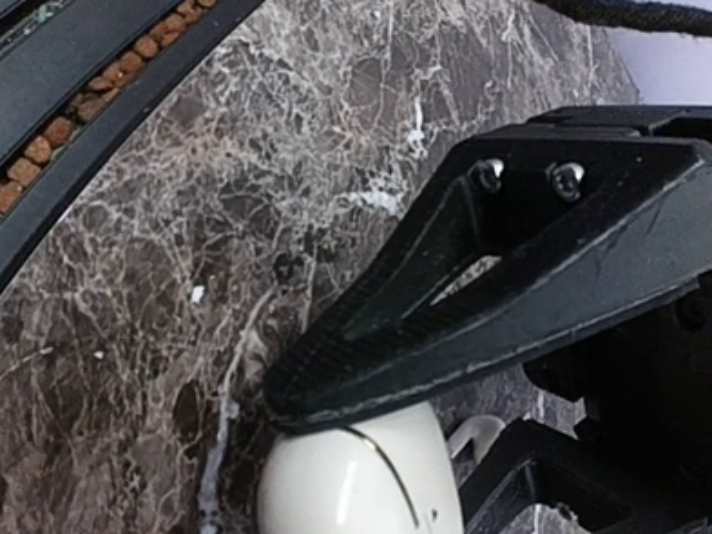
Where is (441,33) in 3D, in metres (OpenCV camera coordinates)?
(0.042, -0.119, 0.299)

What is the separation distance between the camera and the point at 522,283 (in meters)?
0.088

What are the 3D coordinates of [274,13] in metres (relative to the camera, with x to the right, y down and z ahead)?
(-0.030, -0.092, 0.213)

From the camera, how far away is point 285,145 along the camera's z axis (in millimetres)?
202

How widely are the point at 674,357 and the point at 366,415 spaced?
0.232 ft

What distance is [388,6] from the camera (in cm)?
26.9

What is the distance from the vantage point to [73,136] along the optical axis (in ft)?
0.495

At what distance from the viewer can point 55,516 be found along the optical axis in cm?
12.1

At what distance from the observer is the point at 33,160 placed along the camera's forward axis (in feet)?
0.476

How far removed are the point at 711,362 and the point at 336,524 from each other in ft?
0.260

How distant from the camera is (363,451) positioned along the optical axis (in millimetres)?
85

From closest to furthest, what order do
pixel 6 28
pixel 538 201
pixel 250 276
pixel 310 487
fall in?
pixel 310 487, pixel 538 201, pixel 6 28, pixel 250 276

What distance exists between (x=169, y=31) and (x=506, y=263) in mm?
141

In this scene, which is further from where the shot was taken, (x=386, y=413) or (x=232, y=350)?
(x=232, y=350)

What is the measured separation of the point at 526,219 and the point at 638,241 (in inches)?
1.32

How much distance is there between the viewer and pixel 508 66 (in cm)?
34.9

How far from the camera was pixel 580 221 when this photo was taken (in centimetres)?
9.2

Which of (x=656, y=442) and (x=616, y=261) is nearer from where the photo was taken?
(x=616, y=261)

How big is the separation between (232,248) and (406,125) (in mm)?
111

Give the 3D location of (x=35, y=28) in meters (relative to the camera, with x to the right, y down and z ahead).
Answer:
(-0.087, -0.065, 0.146)

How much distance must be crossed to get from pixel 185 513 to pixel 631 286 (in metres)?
0.117

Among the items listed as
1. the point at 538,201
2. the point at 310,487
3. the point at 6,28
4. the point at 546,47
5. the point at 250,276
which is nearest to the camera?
the point at 310,487

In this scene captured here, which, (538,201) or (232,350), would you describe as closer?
(538,201)
